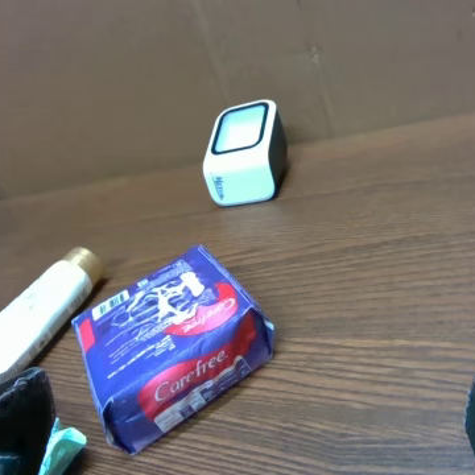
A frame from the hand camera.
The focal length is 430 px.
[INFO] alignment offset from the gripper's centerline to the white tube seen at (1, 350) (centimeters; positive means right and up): -23.2, -18.2
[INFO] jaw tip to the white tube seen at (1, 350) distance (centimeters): 37.5
